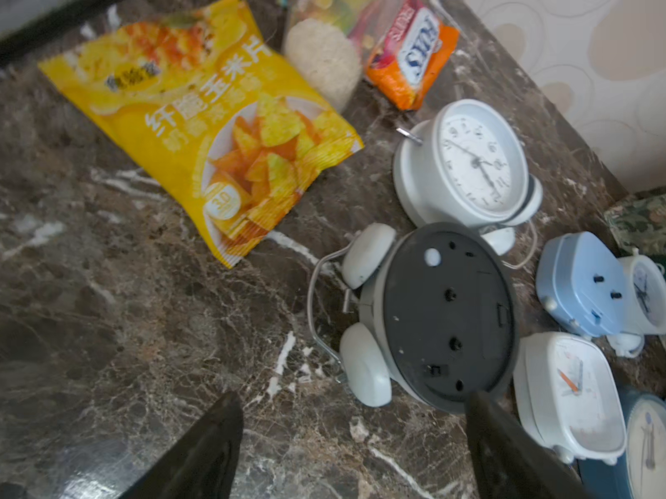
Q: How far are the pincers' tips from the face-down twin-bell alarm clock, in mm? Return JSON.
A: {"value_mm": 108}
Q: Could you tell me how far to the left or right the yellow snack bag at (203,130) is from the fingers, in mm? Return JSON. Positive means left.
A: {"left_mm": 89}
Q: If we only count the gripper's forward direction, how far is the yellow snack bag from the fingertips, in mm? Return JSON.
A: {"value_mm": 116}
